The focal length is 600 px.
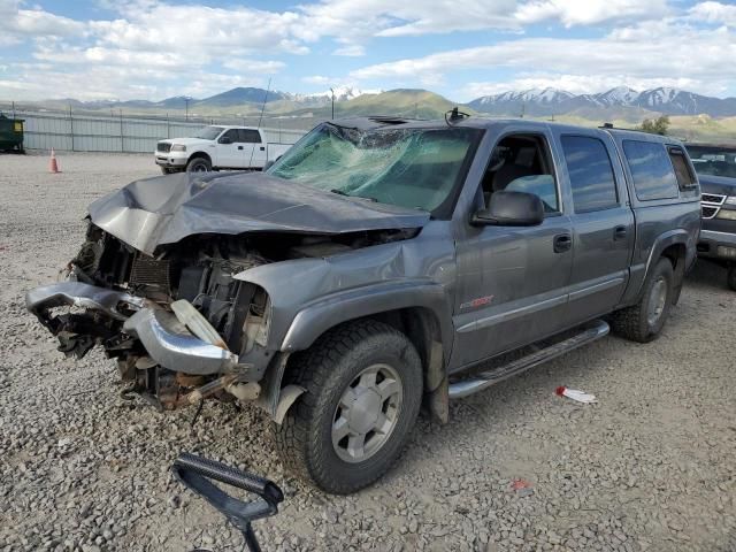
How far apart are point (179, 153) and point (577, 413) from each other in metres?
18.2

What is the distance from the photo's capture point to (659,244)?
5168mm

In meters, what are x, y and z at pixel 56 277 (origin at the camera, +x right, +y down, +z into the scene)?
(-3.31, 0.02, 6.35)

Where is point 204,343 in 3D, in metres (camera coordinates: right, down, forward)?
(-0.68, 0.28, 2.46)

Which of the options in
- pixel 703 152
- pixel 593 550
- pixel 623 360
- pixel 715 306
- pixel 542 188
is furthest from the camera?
pixel 703 152

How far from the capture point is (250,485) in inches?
54.4

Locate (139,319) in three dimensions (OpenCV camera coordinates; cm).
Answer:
(-98, 19, 257)

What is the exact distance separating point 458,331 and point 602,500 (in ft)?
3.72

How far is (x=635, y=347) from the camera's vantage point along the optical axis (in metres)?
5.46

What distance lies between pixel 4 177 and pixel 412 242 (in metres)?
17.0

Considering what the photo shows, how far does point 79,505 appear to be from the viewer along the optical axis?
2783 mm

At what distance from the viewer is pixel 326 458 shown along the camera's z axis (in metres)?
2.82

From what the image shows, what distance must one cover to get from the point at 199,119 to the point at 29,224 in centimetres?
3821

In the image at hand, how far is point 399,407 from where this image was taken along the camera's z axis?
10.2 feet

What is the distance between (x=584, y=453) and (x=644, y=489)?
403 mm

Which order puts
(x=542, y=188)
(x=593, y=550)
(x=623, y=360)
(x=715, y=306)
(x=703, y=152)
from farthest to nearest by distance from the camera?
(x=703, y=152)
(x=715, y=306)
(x=623, y=360)
(x=542, y=188)
(x=593, y=550)

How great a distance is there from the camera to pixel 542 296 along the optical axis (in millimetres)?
3896

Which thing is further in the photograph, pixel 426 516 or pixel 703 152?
pixel 703 152

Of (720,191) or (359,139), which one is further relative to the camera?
(720,191)

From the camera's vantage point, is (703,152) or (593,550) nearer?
(593,550)

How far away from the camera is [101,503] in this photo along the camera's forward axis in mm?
2809

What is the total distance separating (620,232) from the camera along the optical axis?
457 cm

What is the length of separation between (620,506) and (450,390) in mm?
1031
